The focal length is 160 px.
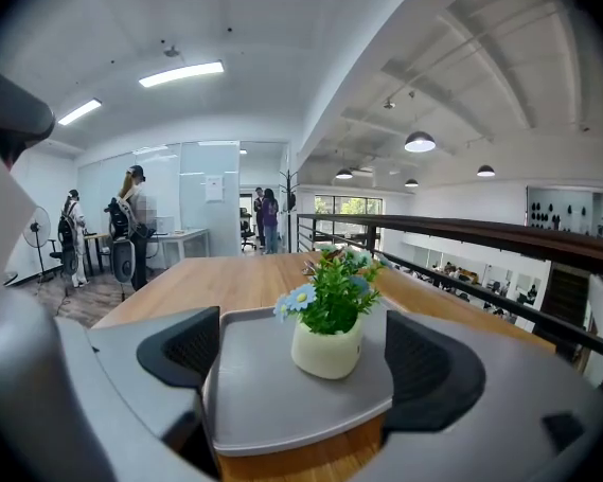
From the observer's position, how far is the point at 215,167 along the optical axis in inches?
101.42

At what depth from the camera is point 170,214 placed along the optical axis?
8.268ft

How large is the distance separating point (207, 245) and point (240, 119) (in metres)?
2.49

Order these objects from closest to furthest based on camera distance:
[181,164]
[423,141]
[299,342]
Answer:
[299,342]
[423,141]
[181,164]

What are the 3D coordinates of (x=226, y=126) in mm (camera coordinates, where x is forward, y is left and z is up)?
(2452, 1426, 2152)

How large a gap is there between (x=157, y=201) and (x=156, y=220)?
1.12 meters

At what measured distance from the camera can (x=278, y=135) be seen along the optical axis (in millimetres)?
2679

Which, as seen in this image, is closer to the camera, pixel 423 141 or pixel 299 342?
pixel 299 342

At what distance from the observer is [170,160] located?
91.96 inches

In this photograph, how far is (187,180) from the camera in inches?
97.89

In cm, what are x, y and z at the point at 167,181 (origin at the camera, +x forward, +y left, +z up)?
(240.6, 254.4, 110.9)

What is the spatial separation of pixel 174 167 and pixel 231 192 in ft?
4.16

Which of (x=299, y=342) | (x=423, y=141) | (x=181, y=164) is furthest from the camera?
(x=181, y=164)

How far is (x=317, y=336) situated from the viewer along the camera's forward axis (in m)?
0.18

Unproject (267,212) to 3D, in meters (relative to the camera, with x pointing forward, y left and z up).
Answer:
(3.660, 0.796, 0.669)

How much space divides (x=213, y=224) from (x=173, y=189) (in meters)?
1.06

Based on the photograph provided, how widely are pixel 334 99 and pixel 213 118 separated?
2.48m

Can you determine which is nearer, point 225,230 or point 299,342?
point 299,342

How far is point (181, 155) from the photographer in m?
2.37

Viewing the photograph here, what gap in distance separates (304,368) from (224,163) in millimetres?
3227

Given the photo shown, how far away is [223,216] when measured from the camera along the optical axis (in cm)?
275.9

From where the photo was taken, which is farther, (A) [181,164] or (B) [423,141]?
(A) [181,164]

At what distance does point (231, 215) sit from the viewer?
9.149 feet
